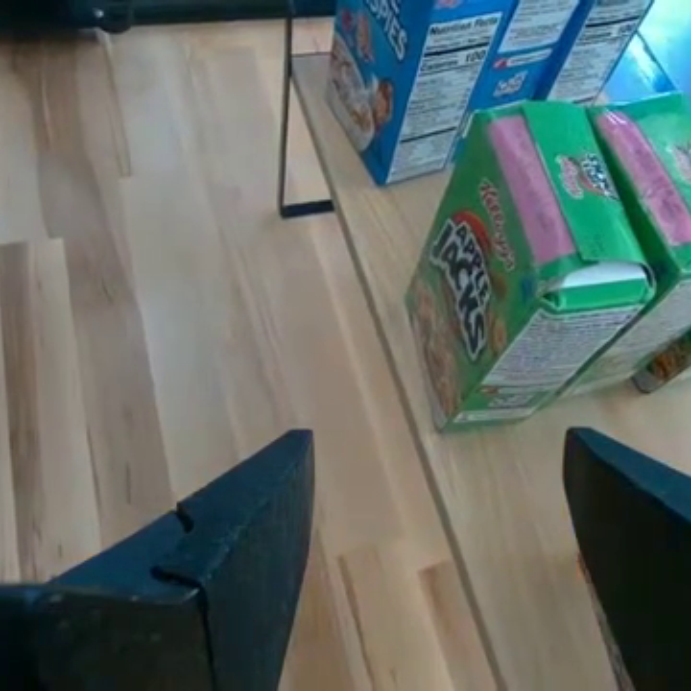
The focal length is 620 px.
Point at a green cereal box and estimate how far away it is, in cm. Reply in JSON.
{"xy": [532, 285], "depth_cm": 17.9}
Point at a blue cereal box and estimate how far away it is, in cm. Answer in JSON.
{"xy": [411, 47], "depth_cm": 26.2}
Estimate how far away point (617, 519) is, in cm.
8.4
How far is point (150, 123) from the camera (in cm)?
51.4
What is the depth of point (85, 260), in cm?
44.8
